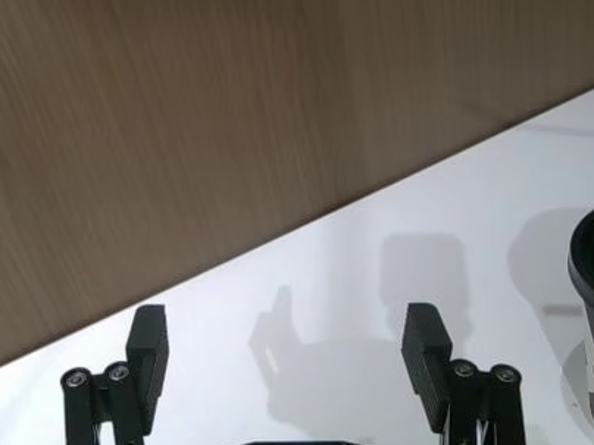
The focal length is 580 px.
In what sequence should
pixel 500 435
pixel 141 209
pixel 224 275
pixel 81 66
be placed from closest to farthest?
pixel 500 435, pixel 81 66, pixel 141 209, pixel 224 275

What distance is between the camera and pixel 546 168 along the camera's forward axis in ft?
1.49

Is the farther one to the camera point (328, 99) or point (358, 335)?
point (328, 99)

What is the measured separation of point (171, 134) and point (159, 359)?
0.732ft

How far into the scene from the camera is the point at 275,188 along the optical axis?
1.404ft

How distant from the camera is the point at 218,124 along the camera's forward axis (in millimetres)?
383

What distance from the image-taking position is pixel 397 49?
0.43m

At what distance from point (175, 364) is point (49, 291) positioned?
100 mm

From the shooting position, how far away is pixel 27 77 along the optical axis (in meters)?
0.31

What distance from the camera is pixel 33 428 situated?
32.8 centimetres

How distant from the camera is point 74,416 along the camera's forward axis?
14.7cm

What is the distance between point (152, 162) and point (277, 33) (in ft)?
0.39

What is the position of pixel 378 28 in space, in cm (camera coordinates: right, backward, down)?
(5.8, -41.5, -13.9)

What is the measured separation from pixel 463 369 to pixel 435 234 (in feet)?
0.84

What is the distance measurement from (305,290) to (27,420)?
7.34 inches

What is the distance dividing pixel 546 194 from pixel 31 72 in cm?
35.2

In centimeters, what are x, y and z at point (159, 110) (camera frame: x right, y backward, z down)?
(-8.7, -35.9, -7.1)

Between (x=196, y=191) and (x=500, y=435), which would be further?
(x=196, y=191)

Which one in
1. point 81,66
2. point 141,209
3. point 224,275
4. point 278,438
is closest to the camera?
point 278,438

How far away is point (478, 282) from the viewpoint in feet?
1.19

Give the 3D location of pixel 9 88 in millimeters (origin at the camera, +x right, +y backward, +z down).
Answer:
(-160, -310, -74)

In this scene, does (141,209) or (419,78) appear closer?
(141,209)

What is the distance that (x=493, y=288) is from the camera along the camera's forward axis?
357 mm
